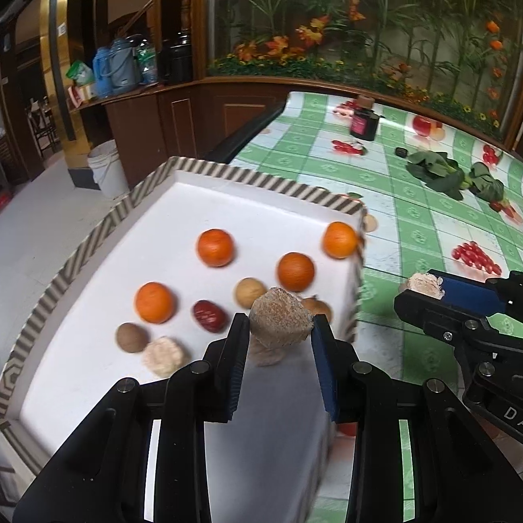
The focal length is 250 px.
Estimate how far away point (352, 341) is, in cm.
14.5
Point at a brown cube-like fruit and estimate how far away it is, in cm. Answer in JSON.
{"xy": [280, 318], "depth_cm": 11.4}
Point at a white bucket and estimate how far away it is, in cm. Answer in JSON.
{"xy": [107, 169], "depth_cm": 131.9}
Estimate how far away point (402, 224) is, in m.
0.27
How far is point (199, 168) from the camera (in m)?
0.25
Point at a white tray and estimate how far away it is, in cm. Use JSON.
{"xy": [265, 187], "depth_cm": 24.9}
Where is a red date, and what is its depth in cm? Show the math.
Location: (209, 316)
Opposite edges: (202, 327), (217, 305)
Apparent size = √((217 - 202)² + (327 - 305)²) = 27 px
True size ≈ 1.9 cm
Depth = focal length × true size / apparent size = 250 × 1.9 / 27 = 17.6 cm
